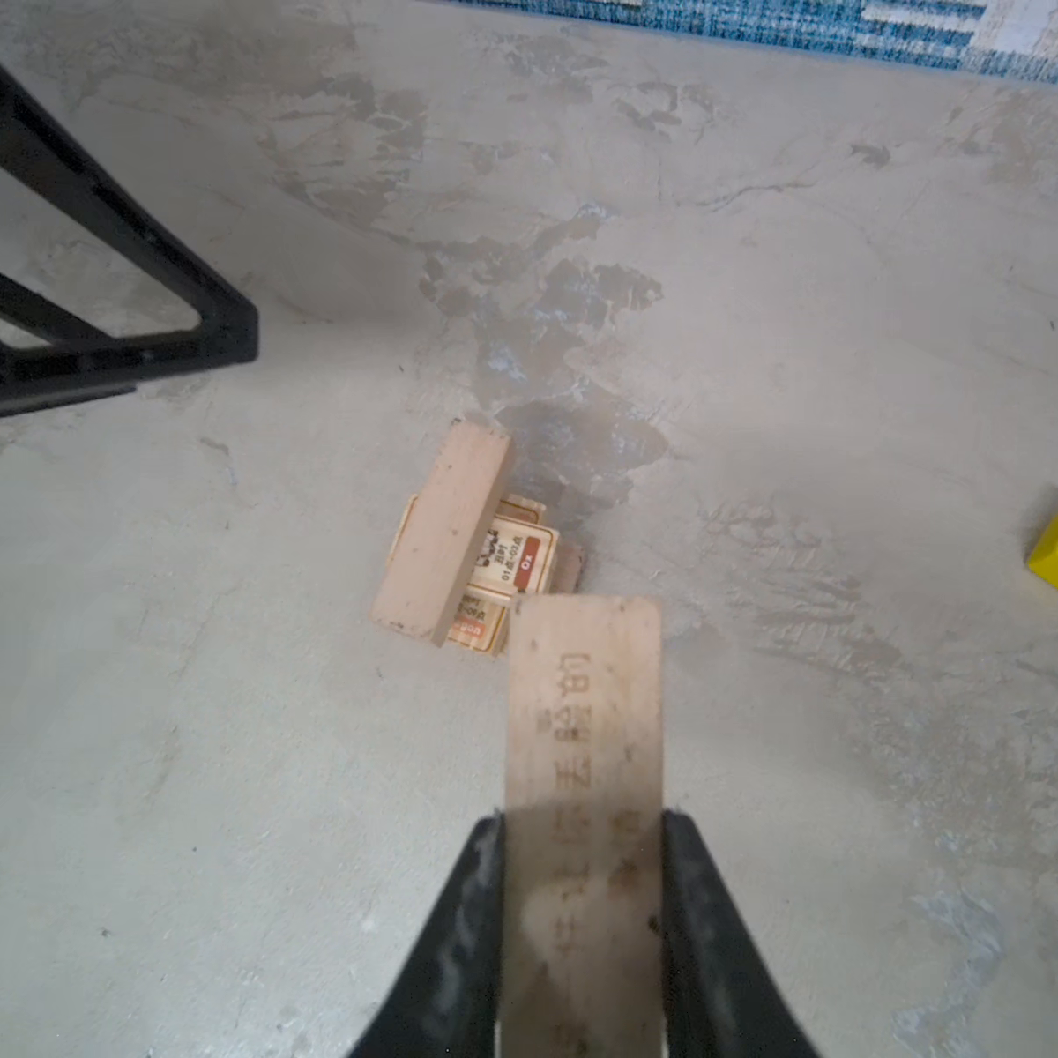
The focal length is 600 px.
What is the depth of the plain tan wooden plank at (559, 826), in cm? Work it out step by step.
True span ≈ 2.3 cm
Endpoints: (505, 826), (659, 826)
Apparent span = 659 − 505 = 154 px
Distance = focal length × true span ÷ apparent span = 600 × 2.3 ÷ 154 = 9.0 cm
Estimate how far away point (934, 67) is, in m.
0.390
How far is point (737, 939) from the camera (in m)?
0.068
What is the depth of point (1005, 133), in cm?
34.1
